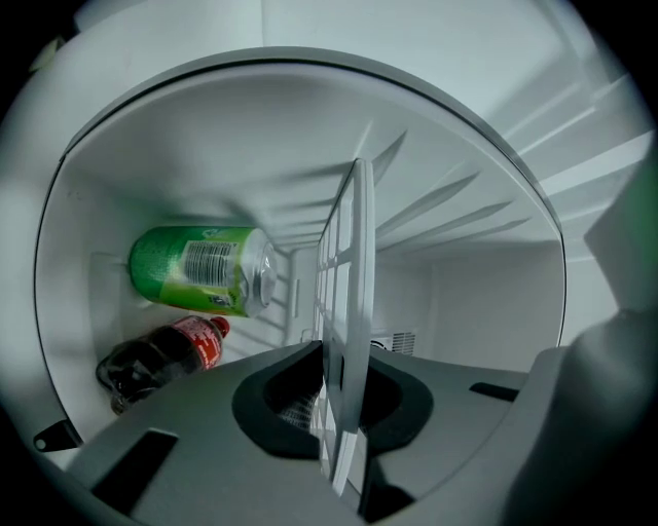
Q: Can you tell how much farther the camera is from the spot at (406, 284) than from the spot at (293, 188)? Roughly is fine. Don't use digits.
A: seventeen centimetres
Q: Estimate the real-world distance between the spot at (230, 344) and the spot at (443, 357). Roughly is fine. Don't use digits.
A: thirty-five centimetres
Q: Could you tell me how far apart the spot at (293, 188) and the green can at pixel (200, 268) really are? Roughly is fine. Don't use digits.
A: seven centimetres
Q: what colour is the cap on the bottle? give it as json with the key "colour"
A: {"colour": "red"}
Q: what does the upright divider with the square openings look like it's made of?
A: white plastic
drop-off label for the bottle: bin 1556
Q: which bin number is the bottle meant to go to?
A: bin 1556
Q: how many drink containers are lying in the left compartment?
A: there are two drink containers there.
